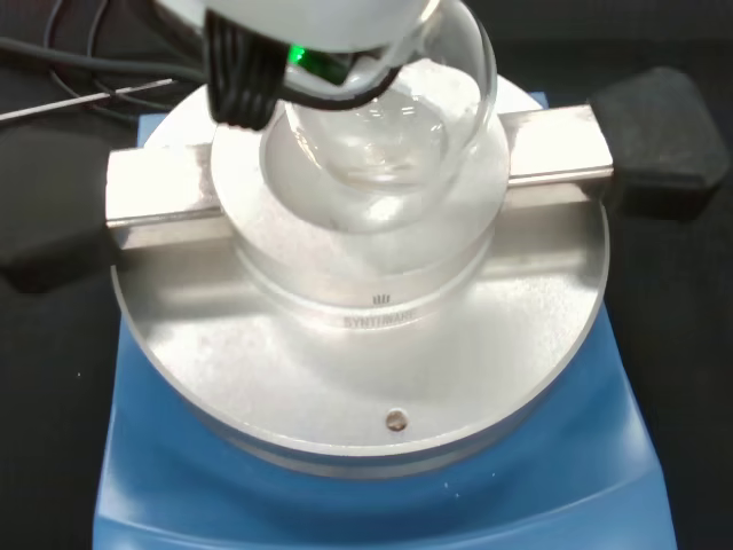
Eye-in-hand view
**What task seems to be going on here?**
Handling glassware in a lab heating setup

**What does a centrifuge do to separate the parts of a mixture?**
It spins them very fast

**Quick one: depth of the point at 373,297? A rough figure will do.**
18 centimetres

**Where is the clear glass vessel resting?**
The glass vessel is sitting in the round hollow of the metal block.

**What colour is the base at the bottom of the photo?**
Blue

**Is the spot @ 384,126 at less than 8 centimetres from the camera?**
no

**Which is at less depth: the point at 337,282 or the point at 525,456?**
the point at 337,282

